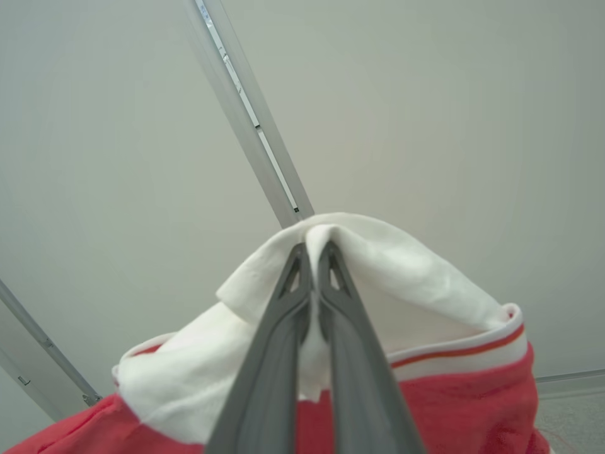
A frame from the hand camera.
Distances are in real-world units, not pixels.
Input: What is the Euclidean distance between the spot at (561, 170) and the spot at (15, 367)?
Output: 1338 mm.
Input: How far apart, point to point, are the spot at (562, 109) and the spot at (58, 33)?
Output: 778 mm.
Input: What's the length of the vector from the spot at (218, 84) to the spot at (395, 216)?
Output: 366 mm.
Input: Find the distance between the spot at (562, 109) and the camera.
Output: 430 mm.
